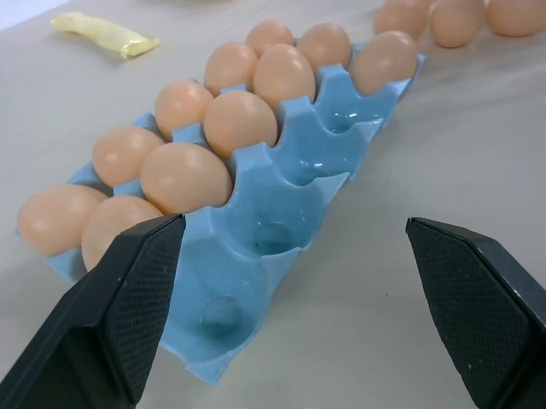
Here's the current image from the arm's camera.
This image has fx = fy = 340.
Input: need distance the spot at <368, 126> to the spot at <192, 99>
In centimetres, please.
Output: Just about 10.0 cm.
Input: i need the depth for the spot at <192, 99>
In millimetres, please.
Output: The depth is 195 mm.
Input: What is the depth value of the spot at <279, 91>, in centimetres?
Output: Roughly 20.3 cm.
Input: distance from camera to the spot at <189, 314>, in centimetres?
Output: The camera is 13.8 cm from the spot at <189, 314>.
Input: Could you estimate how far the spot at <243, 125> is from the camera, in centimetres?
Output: About 17.0 cm.
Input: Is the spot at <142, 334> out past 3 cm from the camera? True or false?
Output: True.
